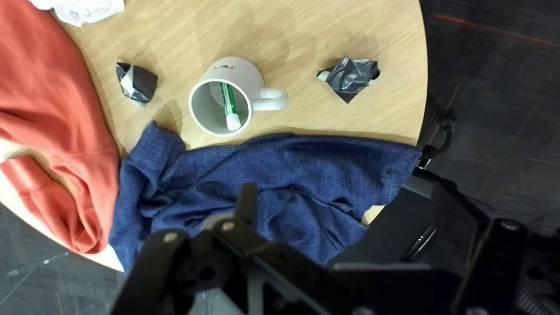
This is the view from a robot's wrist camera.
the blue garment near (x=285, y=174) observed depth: 0.594 m
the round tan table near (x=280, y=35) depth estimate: 0.490 m
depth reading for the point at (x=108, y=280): 2.023 m
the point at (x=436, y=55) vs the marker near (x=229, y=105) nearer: the marker near (x=229, y=105)
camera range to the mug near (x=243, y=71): 0.469 m
